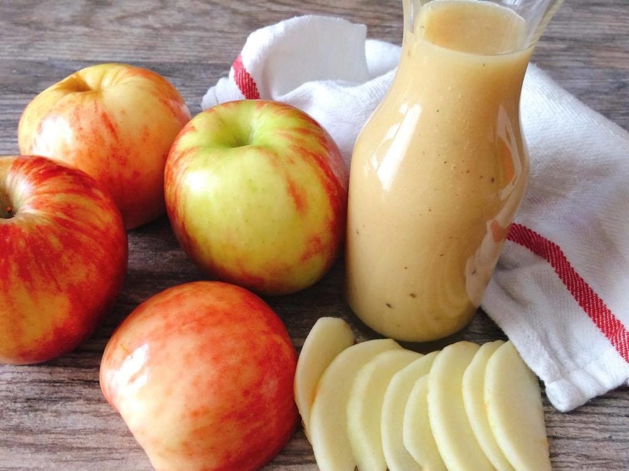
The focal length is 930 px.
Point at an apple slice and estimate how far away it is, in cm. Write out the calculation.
Location: (317, 360)
Opposite edges: (306, 436), (335, 317)
Span in the image = sqrt((335 - 306)**2 + (436 - 317)**2) = 122 px
Real span ~ 4.7 cm
Depth = focal length * real span / span in the image = 930 * 4.7 / 122 = 35.8 cm
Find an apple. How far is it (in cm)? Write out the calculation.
Location: (257, 196)
Opposite edges: (208, 109), (310, 284)
Span in the image = sqrt((310 - 208)**2 + (284 - 109)**2) = 203 px
Real span ~ 8.0 cm
Depth = focal length * real span / span in the image = 930 * 8.0 / 203 = 36.7 cm
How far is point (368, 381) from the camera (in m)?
0.350
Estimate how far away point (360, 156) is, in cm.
34.9
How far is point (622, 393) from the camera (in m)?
0.365
